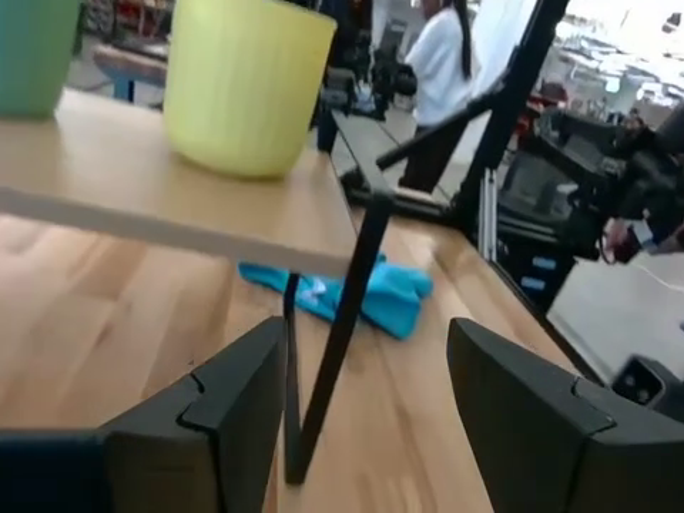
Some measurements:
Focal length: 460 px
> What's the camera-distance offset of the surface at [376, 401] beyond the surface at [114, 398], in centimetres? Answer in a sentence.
Behind the surface at [114, 398], at a greater camera distance, sits the surface at [376, 401], by 7.1 centimeters.
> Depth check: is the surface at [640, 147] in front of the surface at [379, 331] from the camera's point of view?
no
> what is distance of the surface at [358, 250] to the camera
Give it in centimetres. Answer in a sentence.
The surface at [358, 250] sits 19.9 centimeters from the camera.
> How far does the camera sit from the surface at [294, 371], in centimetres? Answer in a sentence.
The surface at [294, 371] sits 35.0 centimeters from the camera.
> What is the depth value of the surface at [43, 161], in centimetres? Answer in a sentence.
Relative to the camera, the surface at [43, 161] sits at a depth of 20.6 centimeters.
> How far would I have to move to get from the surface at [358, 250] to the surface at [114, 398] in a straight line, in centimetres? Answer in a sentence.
The surface at [358, 250] and the surface at [114, 398] are 18.9 centimeters apart.
